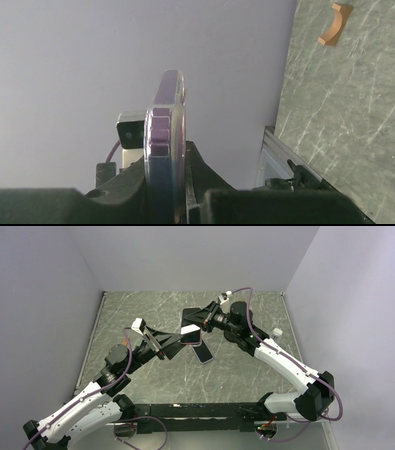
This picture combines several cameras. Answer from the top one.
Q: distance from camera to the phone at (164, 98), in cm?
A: About 9.7 centimeters.
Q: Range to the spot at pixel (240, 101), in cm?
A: About 76.2 centimeters.
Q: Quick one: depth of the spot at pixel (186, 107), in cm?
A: About 74.0 centimeters.
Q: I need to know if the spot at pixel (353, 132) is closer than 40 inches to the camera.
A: Yes.
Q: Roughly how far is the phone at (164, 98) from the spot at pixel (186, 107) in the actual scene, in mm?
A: About 643 millimeters.
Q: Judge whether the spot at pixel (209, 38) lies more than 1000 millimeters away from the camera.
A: No.
